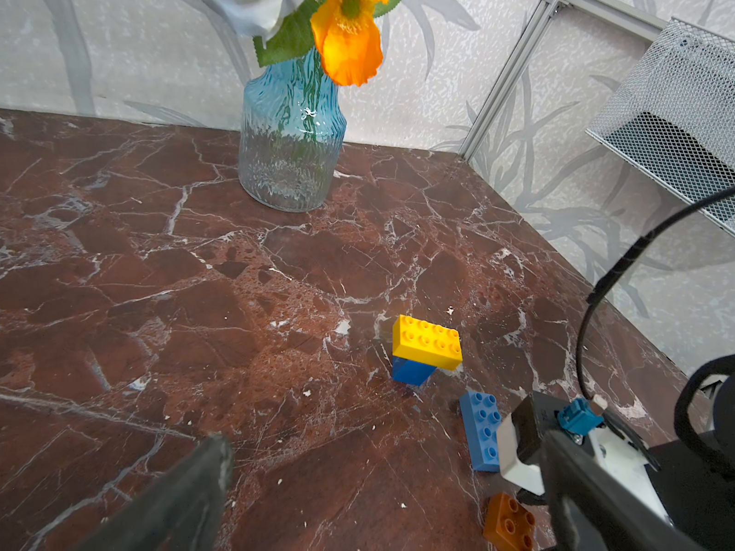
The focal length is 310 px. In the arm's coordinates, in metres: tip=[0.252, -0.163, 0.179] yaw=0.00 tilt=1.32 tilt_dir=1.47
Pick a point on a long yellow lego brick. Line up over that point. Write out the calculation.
Long yellow lego brick: at (427, 341)
Going straight down, the gripper lands at: (286, 548)
Offset right in the image: about 0.086 m
Offset up in the image: about 0.135 m
Image right, in the arm's axes = (cos(yaw), sin(yaw)) = (cos(0.00), sin(0.00)) = (1.000, 0.000)
Image up, in the arm's axes = (-sin(yaw), cos(yaw)) = (0.000, 1.000)
Move = offset right * image right + offset up * image up = 0.086 * (1.000, 0.000) + 0.135 * (0.000, 1.000) = (0.086, 0.135) m
Goal = tip + move = (0.252, -0.163) + (0.086, 0.135) = (0.338, -0.028) m
Length of the move = sqrt(0.086^2 + 0.135^2) = 0.160 m
Lined up already (within 0.02 m)? 0.160 >= 0.02, so no
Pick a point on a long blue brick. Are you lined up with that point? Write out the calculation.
Long blue brick: at (482, 429)
Going straight down, the gripper lands at: (286, 548)
Offset right in the image: about 0.158 m
Offset up in the image: about 0.086 m
Image right, in the arm's axes = (cos(yaw), sin(yaw)) = (cos(0.00), sin(0.00)) = (1.000, 0.000)
Image up, in the arm's axes = (-sin(yaw), cos(yaw)) = (0.000, 1.000)
Move = offset right * image right + offset up * image up = 0.158 * (1.000, 0.000) + 0.086 * (0.000, 1.000) = (0.158, 0.086) m
Goal = tip + move = (0.252, -0.163) + (0.158, 0.086) = (0.410, -0.077) m
Length of the move = sqrt(0.158^2 + 0.086^2) = 0.180 m
Lined up (within 0.02 m)? 0.180 >= 0.02, so no
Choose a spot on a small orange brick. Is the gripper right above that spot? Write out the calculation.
Small orange brick: at (508, 526)
Going straight down, the gripper lands at: (286, 548)
Offset right in the image: about 0.170 m
Offset up in the image: about 0.019 m
Image right, in the arm's axes = (cos(yaw), sin(yaw)) = (cos(0.00), sin(0.00)) = (1.000, 0.000)
Image up, in the arm's axes = (-sin(yaw), cos(yaw)) = (0.000, 1.000)
Move = offset right * image right + offset up * image up = 0.170 * (1.000, 0.000) + 0.019 * (0.000, 1.000) = (0.170, 0.019) m
Goal = tip + move = (0.252, -0.163) + (0.170, 0.019) = (0.422, -0.144) m
Length of the move = sqrt(0.170^2 + 0.019^2) = 0.171 m
Lined up (within 0.02 m)? 0.171 >= 0.02, so no
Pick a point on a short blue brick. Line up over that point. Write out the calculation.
Short blue brick: at (412, 370)
Going straight down, the gripper lands at: (286, 548)
Offset right in the image: about 0.088 m
Offset up in the image: about 0.127 m
Image right, in the arm's axes = (cos(yaw), sin(yaw)) = (cos(0.00), sin(0.00)) = (1.000, 0.000)
Image up, in the arm's axes = (-sin(yaw), cos(yaw)) = (0.000, 1.000)
Move = offset right * image right + offset up * image up = 0.088 * (1.000, 0.000) + 0.127 * (0.000, 1.000) = (0.088, 0.127) m
Goal = tip + move = (0.252, -0.163) + (0.088, 0.127) = (0.340, -0.036) m
Length of the move = sqrt(0.088^2 + 0.127^2) = 0.155 m
Lined up already (within 0.02 m)? 0.155 >= 0.02, so no
